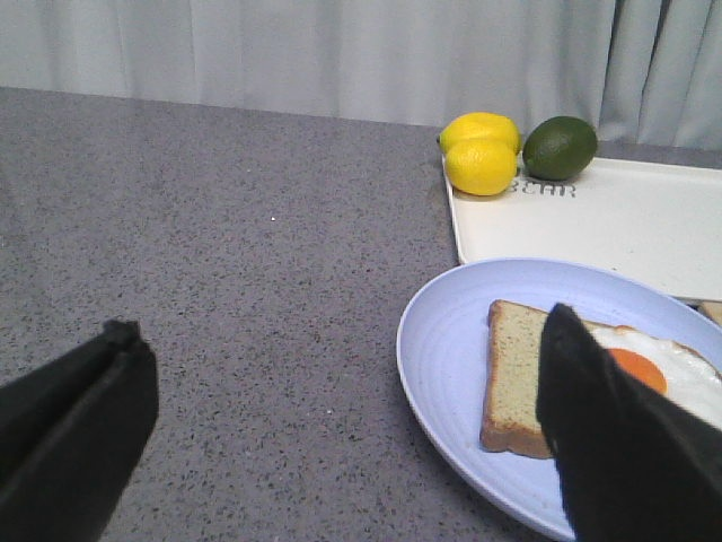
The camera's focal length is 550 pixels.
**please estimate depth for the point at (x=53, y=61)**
Approximately 70.5 centimeters

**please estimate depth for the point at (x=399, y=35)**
Approximately 68.3 centimeters

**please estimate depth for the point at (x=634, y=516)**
Approximately 7.6 centimeters

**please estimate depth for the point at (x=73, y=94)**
Approximately 72.8 centimeters

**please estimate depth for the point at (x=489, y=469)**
Approximately 29.2 centimeters

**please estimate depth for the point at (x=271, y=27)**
Approximately 67.3 centimeters

